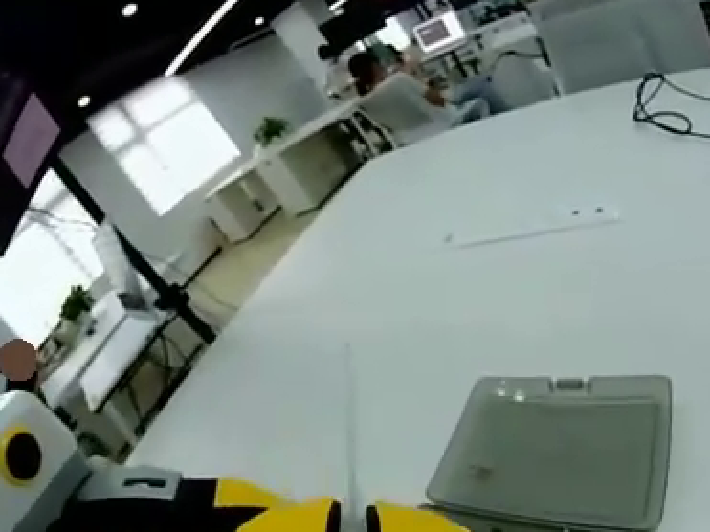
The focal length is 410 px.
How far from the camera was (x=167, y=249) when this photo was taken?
15.676 feet

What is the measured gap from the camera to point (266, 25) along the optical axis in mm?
5612

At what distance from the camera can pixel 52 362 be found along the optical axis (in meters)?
2.442

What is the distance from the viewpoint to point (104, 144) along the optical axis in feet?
14.362

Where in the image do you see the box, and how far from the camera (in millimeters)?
(554, 473), 219 millimeters

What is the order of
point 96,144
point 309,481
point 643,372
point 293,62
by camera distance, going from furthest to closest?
1. point 293,62
2. point 96,144
3. point 309,481
4. point 643,372

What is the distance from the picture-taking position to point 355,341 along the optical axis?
52.0 centimetres

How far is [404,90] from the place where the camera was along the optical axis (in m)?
1.836

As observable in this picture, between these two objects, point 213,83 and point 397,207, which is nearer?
point 397,207

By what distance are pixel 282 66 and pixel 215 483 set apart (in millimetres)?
7147

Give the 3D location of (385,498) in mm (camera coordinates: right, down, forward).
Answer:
(26, 196, 301)

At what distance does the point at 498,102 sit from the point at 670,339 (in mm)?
2216

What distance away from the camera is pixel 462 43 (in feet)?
7.590

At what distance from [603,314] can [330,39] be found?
388.5 cm

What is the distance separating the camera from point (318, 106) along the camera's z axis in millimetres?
6529

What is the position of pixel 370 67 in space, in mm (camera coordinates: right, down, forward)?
(80, -1055, 1964)

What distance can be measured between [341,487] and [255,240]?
14.603ft

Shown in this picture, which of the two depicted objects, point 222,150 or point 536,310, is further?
point 222,150

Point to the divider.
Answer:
(349,429)
